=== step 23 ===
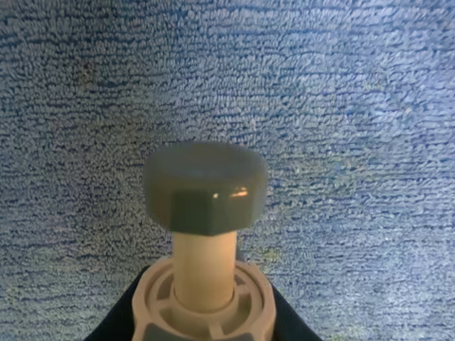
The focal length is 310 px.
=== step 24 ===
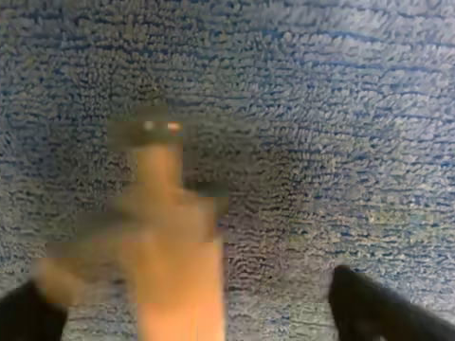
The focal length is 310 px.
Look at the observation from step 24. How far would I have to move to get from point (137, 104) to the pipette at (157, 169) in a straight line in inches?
Around 0.9 inches, point to point.
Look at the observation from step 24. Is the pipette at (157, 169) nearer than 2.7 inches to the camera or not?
no
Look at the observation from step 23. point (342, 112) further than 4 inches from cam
yes
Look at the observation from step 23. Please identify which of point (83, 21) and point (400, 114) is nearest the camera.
Point (83, 21) sits closer.
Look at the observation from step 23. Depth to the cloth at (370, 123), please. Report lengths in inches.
The depth is 5.2 inches.
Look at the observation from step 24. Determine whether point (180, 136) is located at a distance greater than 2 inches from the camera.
yes
